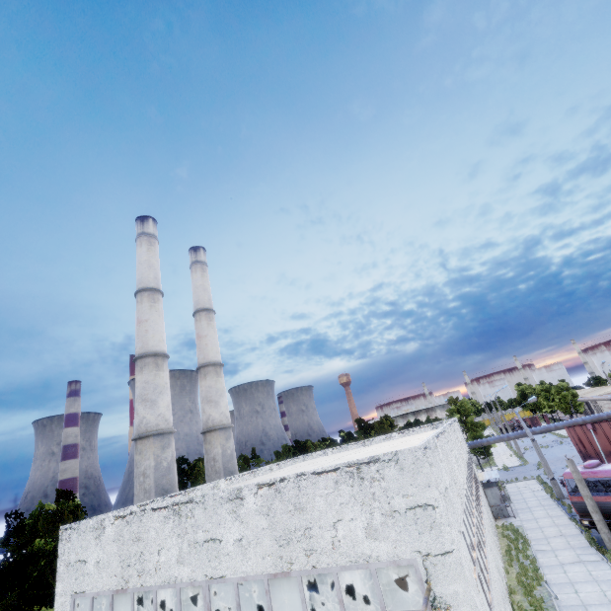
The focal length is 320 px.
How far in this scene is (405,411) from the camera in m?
54.5

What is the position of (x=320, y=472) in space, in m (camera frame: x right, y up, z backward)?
(0.51, -5.81, -10.75)

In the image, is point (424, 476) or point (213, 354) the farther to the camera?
point (213, 354)

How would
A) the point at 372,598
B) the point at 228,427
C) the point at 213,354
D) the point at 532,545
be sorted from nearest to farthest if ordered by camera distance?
the point at 372,598 → the point at 532,545 → the point at 228,427 → the point at 213,354

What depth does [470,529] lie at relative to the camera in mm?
12505

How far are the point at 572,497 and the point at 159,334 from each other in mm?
30908

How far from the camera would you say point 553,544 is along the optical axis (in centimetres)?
1895

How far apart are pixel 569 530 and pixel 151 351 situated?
1267 inches

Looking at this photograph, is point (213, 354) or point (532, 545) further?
point (213, 354)

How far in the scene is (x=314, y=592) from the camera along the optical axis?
14.4 meters

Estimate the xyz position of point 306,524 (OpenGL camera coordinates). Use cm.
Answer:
(3, -743, -1048)

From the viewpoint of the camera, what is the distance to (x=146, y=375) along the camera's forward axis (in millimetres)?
24922

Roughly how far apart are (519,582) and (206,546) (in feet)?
52.3

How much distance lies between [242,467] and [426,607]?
3388 centimetres

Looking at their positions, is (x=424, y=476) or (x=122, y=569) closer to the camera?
(x=424, y=476)

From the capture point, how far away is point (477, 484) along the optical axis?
24.4 metres

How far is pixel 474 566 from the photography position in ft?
33.3

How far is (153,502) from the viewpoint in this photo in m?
20.1

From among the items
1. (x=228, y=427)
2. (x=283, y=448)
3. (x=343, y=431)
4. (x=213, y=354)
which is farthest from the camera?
(x=343, y=431)

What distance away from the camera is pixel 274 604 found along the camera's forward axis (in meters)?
15.0

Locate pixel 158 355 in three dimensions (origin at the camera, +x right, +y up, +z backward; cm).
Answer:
(-1211, -433, -2602)

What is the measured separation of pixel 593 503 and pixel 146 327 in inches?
1265

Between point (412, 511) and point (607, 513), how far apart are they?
16.4 m
